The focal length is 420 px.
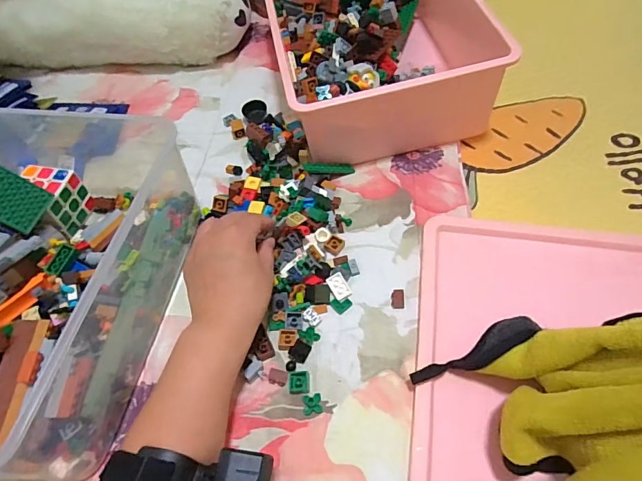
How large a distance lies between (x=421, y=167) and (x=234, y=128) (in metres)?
0.244

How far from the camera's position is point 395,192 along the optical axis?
465mm

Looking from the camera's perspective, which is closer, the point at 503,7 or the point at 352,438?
the point at 352,438

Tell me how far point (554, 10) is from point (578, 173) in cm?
33.1

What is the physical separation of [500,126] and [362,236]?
23.4 cm

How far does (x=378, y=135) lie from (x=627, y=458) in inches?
14.97

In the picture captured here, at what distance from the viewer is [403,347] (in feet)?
1.203

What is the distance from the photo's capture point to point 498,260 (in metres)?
0.416

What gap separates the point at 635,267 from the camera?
39.3cm

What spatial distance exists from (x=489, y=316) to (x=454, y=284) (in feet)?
0.138

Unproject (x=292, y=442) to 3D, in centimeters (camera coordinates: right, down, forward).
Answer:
(-2.2, 16.0, 33.0)

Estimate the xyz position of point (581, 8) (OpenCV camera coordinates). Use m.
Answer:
(0.388, -0.346, 0.621)

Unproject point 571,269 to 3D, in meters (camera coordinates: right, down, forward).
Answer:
(0.243, 0.028, 0.405)

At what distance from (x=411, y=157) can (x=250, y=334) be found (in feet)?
0.945

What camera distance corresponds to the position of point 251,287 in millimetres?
343

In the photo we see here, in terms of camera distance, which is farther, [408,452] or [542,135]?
[542,135]

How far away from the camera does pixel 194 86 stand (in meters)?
0.607

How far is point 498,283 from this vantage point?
407 millimetres

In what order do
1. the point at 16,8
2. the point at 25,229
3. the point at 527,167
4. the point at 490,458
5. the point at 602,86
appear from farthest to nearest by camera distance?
the point at 16,8
the point at 602,86
the point at 527,167
the point at 25,229
the point at 490,458

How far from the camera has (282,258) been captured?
16.99 inches

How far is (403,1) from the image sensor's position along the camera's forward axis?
1.985ft

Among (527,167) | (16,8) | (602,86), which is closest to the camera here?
(527,167)

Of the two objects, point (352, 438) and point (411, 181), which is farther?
point (411, 181)
